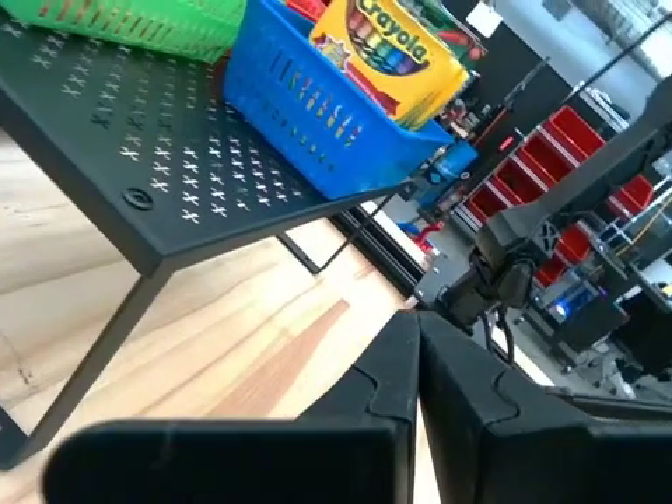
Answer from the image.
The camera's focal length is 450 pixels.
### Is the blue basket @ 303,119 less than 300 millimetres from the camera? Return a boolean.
True

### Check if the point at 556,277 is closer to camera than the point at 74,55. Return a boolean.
False

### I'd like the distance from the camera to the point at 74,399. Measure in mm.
The camera is 182 millimetres from the point at 74,399.

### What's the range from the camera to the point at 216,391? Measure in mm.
Maybe 291 millimetres.

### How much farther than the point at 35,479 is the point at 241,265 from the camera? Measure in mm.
I'd say 201 millimetres.

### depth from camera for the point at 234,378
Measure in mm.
I'd say 307 millimetres.

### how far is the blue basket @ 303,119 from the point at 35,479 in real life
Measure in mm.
The distance is about 201 millimetres.

